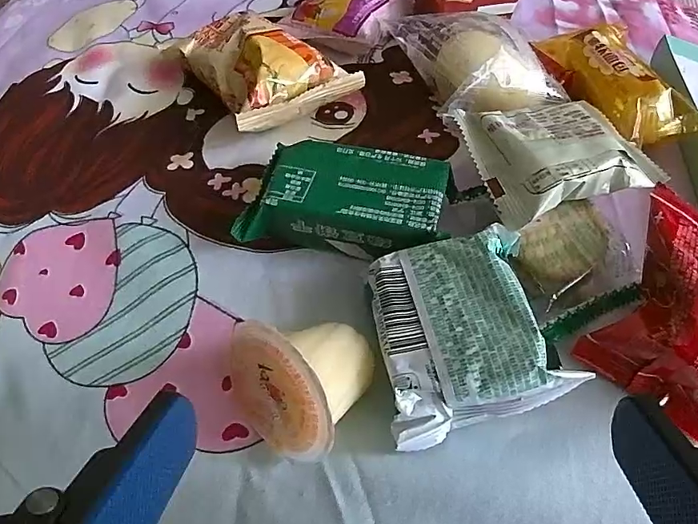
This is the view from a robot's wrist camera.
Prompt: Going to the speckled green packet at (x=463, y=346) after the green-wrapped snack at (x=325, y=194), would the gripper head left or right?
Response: right

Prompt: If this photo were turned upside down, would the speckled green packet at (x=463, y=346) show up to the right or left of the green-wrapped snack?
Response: left

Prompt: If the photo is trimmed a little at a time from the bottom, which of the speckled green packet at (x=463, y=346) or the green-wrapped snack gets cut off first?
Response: the speckled green packet

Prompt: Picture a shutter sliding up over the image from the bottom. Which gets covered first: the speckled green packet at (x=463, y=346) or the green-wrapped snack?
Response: the speckled green packet

